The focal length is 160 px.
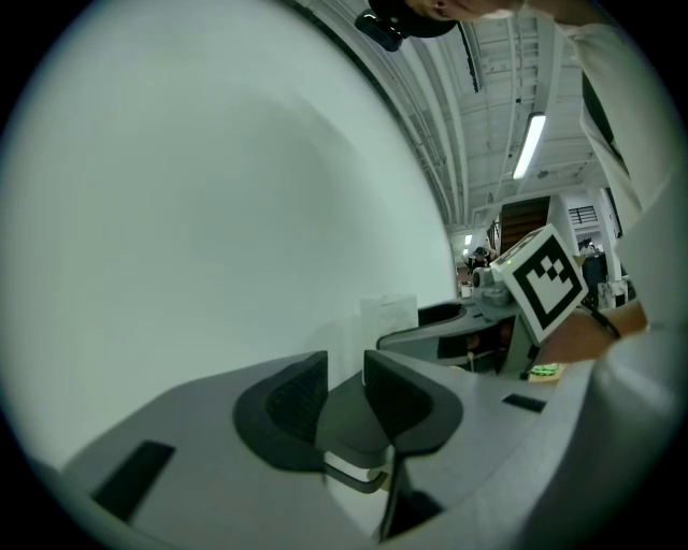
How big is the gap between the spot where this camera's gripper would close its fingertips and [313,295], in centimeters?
8.3

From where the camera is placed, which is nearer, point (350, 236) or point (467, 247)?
point (350, 236)

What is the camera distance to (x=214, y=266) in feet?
0.337

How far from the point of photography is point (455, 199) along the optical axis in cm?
213.8

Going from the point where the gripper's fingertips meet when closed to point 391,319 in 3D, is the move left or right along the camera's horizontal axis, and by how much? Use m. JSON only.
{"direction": "right", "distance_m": 0.040}

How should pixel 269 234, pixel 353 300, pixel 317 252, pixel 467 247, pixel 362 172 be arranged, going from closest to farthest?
pixel 269 234 < pixel 317 252 < pixel 353 300 < pixel 362 172 < pixel 467 247

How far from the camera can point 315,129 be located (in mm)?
217

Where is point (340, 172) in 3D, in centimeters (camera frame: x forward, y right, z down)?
(25.4, -0.7, -17.6)

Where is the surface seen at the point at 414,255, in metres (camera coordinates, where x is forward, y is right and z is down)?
(0.550, 0.249, -0.066)

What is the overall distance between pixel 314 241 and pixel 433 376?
17.1 centimetres

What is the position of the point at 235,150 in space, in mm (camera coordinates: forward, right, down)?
(118, -106, -120)

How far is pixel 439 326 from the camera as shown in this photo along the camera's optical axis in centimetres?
14.0

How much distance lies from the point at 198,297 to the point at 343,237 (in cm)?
18.8

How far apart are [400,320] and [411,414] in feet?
0.339

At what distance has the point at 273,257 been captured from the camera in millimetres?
144

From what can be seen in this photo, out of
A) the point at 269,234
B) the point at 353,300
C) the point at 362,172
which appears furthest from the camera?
the point at 362,172

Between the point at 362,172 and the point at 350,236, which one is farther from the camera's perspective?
the point at 362,172

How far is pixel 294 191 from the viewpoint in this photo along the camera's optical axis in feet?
0.563

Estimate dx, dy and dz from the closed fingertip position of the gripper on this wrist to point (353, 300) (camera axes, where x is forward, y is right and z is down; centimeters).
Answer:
(12.1, 0.4, -1.5)

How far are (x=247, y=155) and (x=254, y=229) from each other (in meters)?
0.082

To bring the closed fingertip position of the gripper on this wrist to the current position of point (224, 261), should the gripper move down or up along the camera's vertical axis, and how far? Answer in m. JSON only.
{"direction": "up", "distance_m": 0.063}

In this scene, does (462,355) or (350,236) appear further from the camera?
(350,236)

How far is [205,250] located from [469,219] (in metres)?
4.248

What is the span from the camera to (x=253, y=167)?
13.3 cm

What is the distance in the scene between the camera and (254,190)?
0.134 meters

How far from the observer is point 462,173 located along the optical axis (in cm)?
152.7

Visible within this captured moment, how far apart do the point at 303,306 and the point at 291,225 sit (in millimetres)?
88
